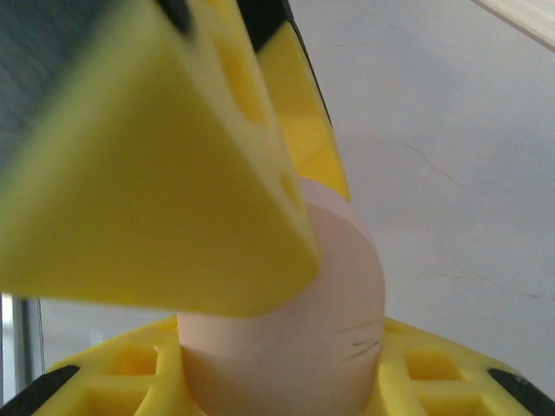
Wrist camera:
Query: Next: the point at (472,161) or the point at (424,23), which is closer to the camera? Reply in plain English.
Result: Between the point at (424,23) and the point at (472,161), the nearer to the camera turns out to be the point at (472,161).
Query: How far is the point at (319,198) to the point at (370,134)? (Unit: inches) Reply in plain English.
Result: The vector from the point at (319,198) to the point at (370,134) has a length of 14.4 inches.
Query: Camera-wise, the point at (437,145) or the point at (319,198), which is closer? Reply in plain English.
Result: Comparing how far the point at (437,145) and the point at (319,198) are from the camera, the nearer is the point at (319,198).
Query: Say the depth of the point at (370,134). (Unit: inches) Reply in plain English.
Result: The distance between the lens and the point at (370,134) is 15.8 inches.
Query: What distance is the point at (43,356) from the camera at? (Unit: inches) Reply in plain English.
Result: Looking through the camera, the point at (43,356) is about 10.8 inches away.
